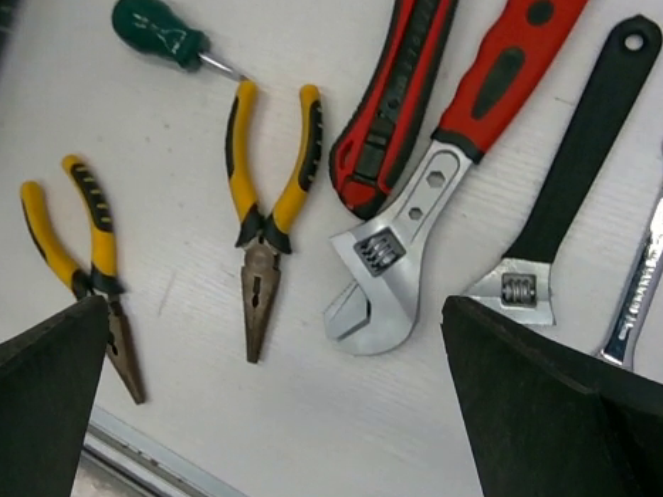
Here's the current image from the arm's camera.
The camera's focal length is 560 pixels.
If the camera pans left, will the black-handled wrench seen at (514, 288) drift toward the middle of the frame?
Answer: No.
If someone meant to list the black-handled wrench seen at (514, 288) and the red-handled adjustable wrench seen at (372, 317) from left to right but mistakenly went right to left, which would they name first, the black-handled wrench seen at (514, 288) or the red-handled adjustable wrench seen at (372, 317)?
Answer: The black-handled wrench.
